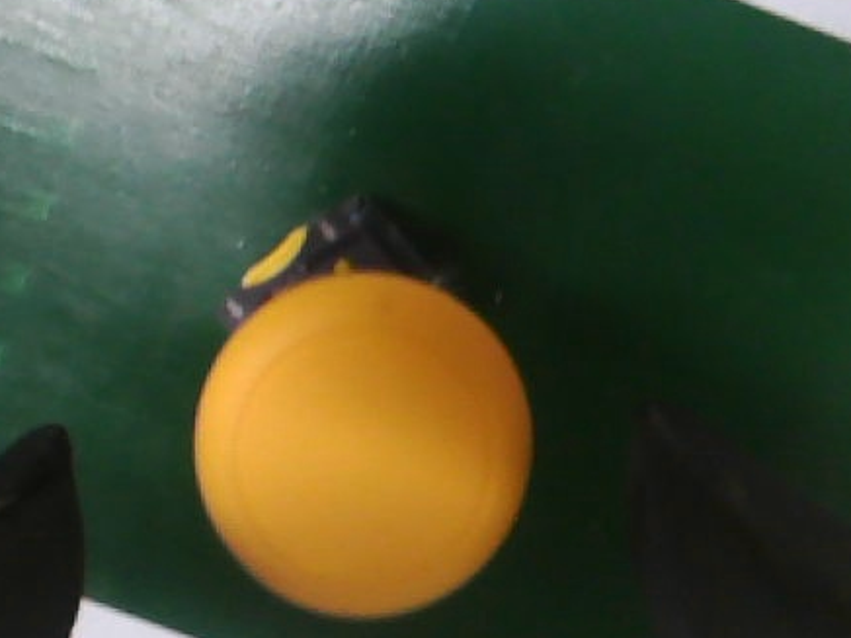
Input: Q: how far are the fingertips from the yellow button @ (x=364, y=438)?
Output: The fingertips are 0.015m from the yellow button @ (x=364, y=438).
